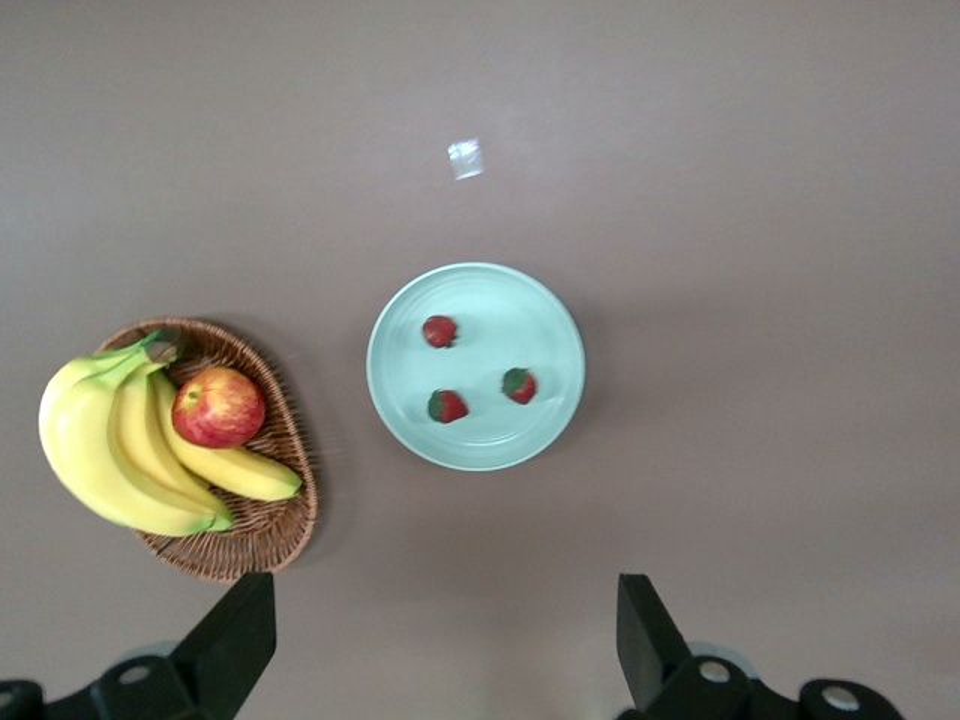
- How far is the plate at pixel 515,323 from the end effector fingertips? A rough figure will do.
- 15 inches.
- How deep is the strawberry at pixel 444,408 relative to the fingertips, in the gripper's pointing direction? A rough figure will do.
- 15 inches.
- Is the strawberry at pixel 444,408 located on the left relative to the gripper in this image? Write 1 for yes and 0 for no.
- 1
